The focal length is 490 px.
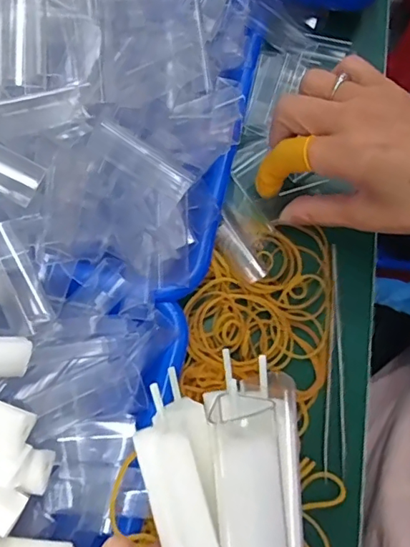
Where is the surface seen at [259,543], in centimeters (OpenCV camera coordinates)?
(1.5, 7.5, 15.1)

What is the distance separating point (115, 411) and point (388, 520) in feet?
0.569

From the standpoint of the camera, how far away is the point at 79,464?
0.258m

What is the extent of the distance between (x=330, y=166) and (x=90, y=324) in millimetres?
155

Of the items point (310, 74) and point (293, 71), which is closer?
point (310, 74)

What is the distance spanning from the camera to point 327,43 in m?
0.358

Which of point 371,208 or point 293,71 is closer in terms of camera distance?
point 371,208

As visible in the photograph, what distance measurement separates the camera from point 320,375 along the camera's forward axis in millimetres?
304

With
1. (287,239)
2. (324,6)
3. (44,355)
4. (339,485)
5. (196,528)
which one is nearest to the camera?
(196,528)

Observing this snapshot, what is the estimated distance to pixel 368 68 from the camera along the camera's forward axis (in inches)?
10.86

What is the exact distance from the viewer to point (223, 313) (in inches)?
12.01

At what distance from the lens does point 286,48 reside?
1.133ft

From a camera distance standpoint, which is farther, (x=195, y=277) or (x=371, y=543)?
(x=371, y=543)

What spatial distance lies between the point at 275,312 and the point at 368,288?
0.234ft

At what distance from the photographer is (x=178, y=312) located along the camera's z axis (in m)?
0.283

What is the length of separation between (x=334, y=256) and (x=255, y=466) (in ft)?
0.653

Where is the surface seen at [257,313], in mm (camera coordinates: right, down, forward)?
(32, 23, 308)

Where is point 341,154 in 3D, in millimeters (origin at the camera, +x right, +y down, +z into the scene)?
(72, -64, 256)

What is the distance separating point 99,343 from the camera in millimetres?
267

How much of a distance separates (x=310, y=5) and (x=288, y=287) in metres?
0.227

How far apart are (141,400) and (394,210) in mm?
170

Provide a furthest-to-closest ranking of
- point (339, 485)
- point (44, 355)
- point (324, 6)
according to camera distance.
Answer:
point (324, 6) → point (339, 485) → point (44, 355)

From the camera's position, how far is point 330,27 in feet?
1.252
